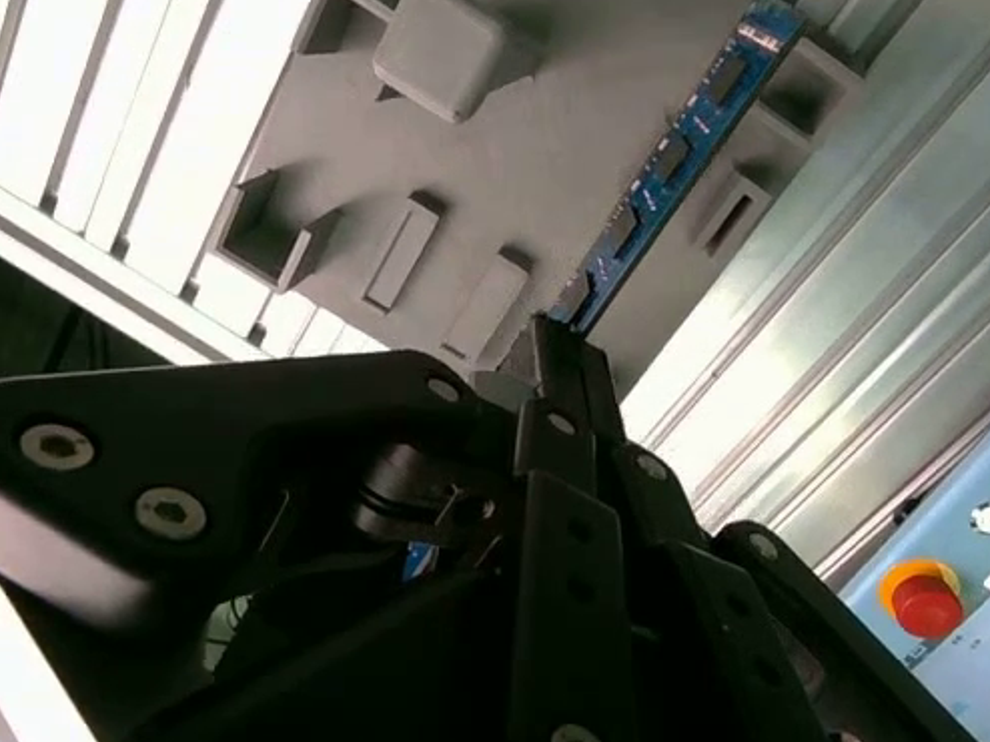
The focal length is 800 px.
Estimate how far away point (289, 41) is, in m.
0.34
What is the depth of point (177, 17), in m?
0.34
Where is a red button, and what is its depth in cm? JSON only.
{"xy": [924, 600], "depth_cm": 36.2}
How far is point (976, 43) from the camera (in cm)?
30.7
